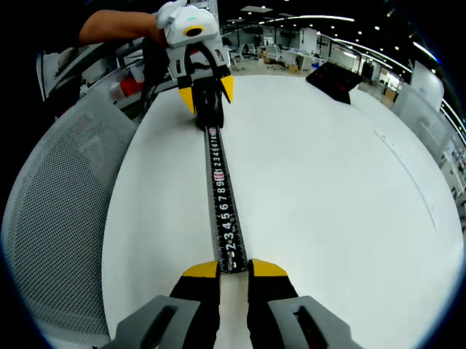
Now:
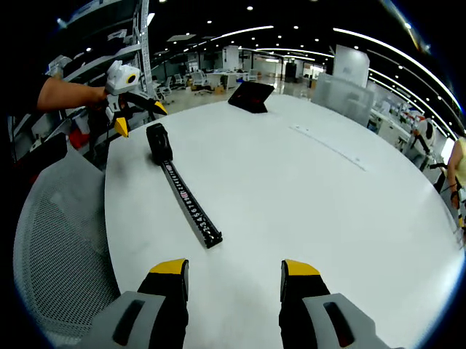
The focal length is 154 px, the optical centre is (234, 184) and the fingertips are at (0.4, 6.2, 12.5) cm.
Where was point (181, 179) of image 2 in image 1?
[224, 155]
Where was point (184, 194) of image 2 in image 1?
[219, 175]
